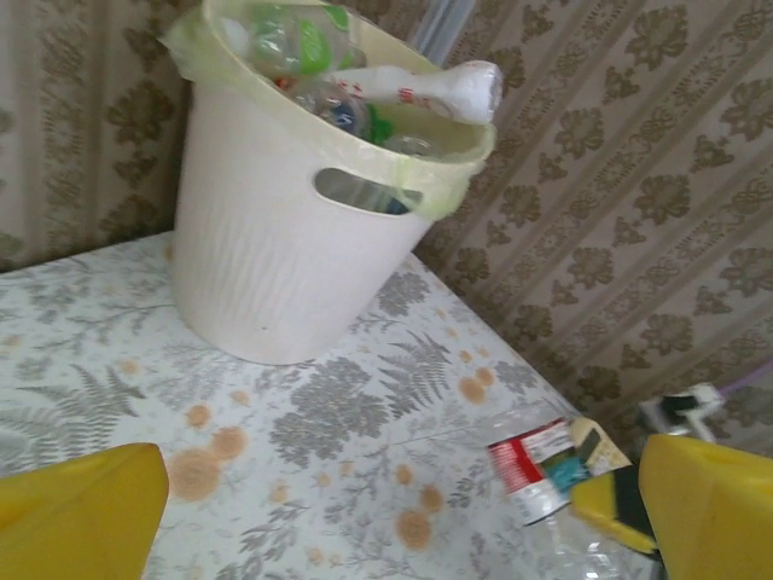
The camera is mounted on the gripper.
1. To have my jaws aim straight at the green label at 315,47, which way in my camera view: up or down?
up
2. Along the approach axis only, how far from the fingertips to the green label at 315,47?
0.393 m
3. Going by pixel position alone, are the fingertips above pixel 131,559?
yes
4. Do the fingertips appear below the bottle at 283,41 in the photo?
yes
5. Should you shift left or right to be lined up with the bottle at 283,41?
left
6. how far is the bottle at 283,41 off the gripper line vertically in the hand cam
up 0.089 m
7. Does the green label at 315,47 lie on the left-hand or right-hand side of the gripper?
left
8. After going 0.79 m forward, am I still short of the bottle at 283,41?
no
